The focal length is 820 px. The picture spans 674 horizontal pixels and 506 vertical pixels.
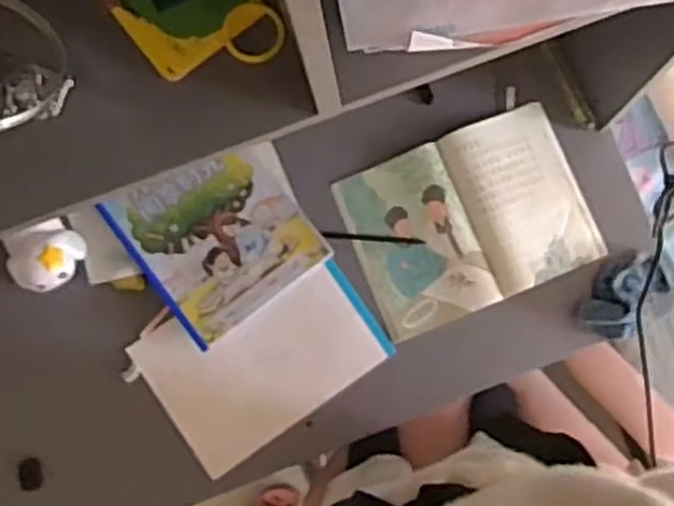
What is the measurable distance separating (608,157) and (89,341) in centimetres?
74.0

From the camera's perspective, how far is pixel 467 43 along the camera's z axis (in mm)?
565

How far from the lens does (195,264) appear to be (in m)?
1.11

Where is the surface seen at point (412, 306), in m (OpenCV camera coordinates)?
(0.102, 0.071, 1.092)

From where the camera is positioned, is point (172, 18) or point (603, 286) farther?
point (603, 286)

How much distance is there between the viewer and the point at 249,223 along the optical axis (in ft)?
3.67

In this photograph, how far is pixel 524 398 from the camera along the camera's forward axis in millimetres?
1367

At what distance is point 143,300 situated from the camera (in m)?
1.11

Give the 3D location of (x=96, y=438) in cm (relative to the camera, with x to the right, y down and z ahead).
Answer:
(-31.2, 24.2, 110.7)

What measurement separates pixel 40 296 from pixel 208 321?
0.22 metres

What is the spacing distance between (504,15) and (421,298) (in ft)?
1.87

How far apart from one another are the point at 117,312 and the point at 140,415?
0.14m

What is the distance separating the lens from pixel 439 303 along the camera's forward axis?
108.9 centimetres

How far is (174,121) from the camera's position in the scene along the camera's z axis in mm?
601

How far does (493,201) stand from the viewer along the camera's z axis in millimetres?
1093

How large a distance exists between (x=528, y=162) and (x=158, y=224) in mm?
506

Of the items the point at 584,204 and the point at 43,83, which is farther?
the point at 584,204

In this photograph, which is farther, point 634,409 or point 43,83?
point 634,409

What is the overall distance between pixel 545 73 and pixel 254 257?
0.47m

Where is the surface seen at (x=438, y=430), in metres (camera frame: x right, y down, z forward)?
(0.164, 0.285, 1.311)

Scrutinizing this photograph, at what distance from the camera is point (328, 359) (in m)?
1.09
